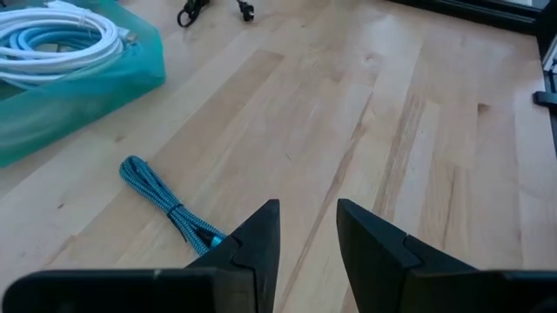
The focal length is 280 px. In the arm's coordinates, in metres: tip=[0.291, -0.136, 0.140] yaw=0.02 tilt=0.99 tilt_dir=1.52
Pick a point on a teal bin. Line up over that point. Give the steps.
Teal bin: pixel (47, 111)
Spot straight below the gripper: (273, 291)
Offset right in the picture ≈ -0.246 m
Offset up in the picture ≈ 0.165 m
Picture right, in the arm's axes = (cos(yaw), sin(yaw)) = (cos(0.02), sin(0.02)) = (1.000, 0.020)
Picture up, in the arm's axes = (-sin(yaw), cos(yaw)) = (-0.020, 1.000)
Move = offset right × picture right + offset up × picture up = -0.246 × (1.000, 0.020) + 0.165 × (-0.020, 1.000) = (-0.249, 0.160) m
Target = tip + move = (0.291, -0.136) + (-0.249, 0.160) = (0.042, 0.024) m
Length of the move = √((-0.249)² + 0.160²) = 0.296 m
Lined up before moving (within 0.02 m)? 0.296 ≥ 0.02, so no
